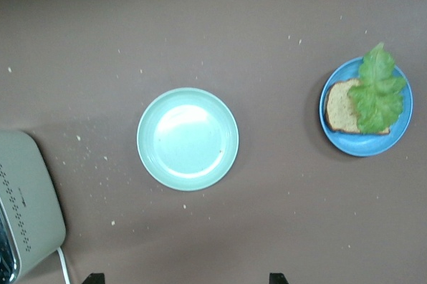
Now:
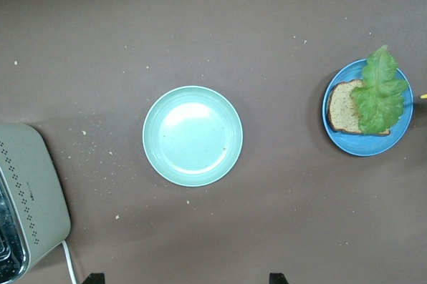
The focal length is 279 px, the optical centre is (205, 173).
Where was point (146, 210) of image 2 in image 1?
[142, 215]
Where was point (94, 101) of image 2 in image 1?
[88, 106]
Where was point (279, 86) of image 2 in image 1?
[274, 86]
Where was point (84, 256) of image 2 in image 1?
[80, 263]
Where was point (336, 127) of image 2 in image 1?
[334, 127]
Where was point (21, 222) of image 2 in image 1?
[12, 228]
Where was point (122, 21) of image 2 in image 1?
[115, 26]
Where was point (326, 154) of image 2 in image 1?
[325, 154]
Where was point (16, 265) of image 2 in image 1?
[7, 273]
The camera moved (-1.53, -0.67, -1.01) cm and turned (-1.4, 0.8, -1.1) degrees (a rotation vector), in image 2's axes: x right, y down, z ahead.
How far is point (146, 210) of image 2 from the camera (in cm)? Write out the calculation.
Match in image 1: (142, 215)
Lens distortion: small
Without the rotation = (142, 215) rotated by (1.4, -0.8, 1.1) degrees = (137, 207)
Shift in x = 137 - 146 = -9 px, too small to triangulate
Depth by eye ≈ 58.6 cm
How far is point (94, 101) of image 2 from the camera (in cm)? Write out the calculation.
Match in image 1: (88, 106)
Lens distortion: small
Without the rotation = (88, 106) rotated by (1.4, -0.8, 1.1) degrees = (84, 96)
Shift in x = 84 - 94 = -10 px
Pixels from centre = 84 - 205 = -121 px
Depth = (focal length * move right - pixels from centre * move ahead) / shift = (279 * (-1.53) - (-121) * (-1.01)) / (-10) = (-426.87 - 122.21) / (-10) = -549.08 / (-10) = 54.9 cm
